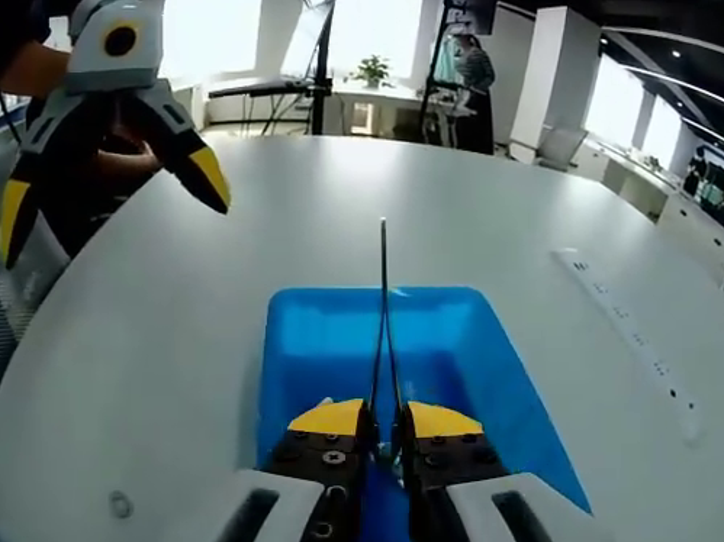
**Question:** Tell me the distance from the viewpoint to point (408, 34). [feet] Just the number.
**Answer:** 10.5

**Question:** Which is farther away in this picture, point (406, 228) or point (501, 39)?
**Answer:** point (501, 39)

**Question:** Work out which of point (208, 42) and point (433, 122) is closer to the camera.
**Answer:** point (433, 122)

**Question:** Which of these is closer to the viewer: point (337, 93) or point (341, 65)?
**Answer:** point (337, 93)

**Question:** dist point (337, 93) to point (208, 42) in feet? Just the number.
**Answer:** 9.7

